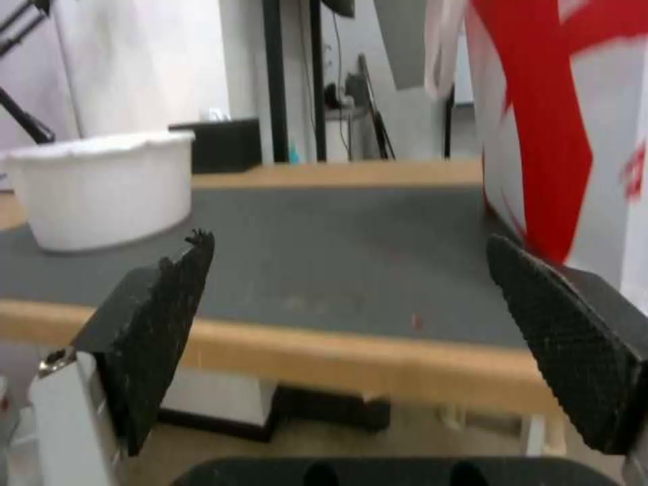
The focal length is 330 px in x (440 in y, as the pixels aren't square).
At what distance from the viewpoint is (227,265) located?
1.239 ft

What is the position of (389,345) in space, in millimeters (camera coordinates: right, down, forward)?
(49, 59, 253)

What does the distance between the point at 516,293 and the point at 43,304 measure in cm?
42.9

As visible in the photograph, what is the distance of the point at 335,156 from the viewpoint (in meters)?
2.083

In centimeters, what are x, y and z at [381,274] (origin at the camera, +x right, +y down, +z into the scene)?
(5.7, 2.4, 33.6)

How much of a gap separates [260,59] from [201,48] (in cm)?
24.5

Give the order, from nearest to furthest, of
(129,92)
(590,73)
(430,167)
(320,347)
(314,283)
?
(590,73)
(320,347)
(314,283)
(430,167)
(129,92)

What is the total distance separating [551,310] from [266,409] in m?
1.222

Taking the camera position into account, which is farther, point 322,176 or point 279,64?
point 279,64

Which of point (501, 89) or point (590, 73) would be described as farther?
point (501, 89)

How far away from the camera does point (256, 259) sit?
1.267 ft

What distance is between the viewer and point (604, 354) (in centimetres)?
7.4

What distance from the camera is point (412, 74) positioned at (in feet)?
6.513

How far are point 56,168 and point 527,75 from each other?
0.475m

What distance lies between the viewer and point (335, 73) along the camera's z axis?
301.7cm

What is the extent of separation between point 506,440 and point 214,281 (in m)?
1.161

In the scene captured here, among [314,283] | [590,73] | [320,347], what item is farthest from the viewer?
[314,283]

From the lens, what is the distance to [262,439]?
1.191 metres

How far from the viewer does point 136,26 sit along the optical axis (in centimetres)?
94.7

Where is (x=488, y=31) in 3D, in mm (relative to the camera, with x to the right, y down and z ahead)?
(134, -130, 269)

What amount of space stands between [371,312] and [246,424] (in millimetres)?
1077

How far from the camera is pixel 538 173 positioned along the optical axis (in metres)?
0.245

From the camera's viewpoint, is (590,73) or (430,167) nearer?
(590,73)
